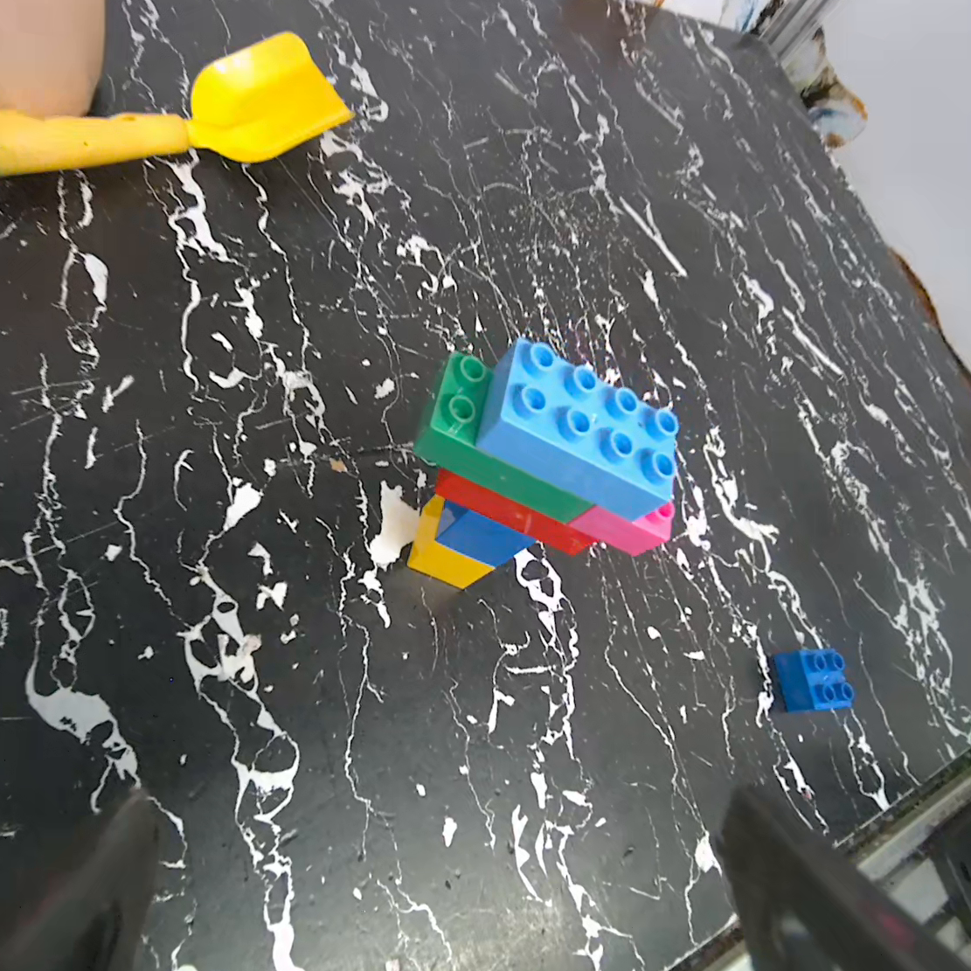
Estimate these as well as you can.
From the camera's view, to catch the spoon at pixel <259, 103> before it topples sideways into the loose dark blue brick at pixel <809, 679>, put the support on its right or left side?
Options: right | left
right
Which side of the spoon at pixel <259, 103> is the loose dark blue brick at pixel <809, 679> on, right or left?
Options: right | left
right
